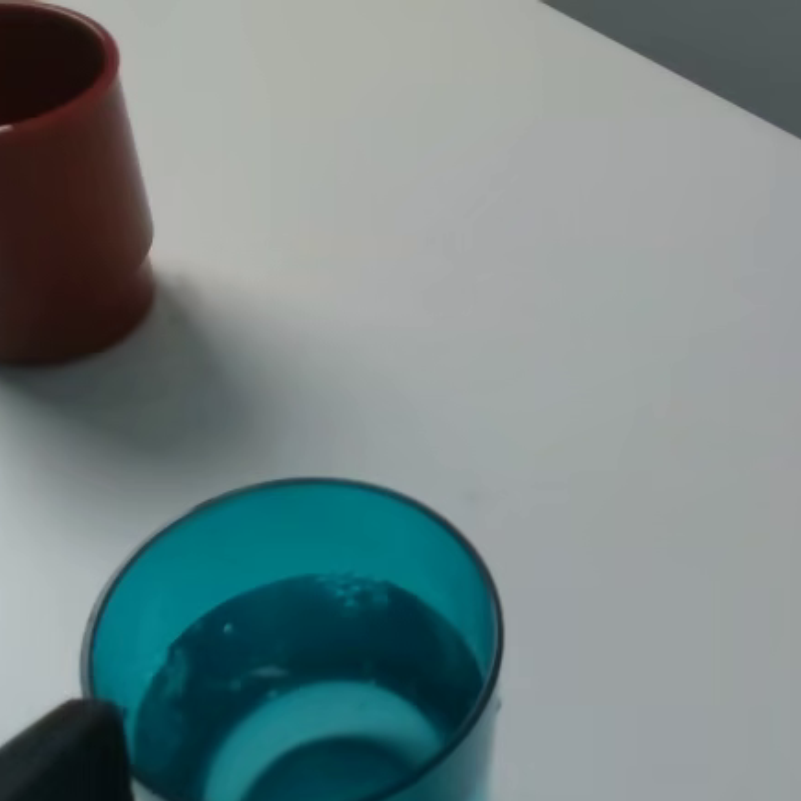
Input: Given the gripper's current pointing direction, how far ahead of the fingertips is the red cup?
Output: Approximately 22.9 cm.
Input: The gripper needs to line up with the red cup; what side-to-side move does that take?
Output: Something like 13.9 cm left.
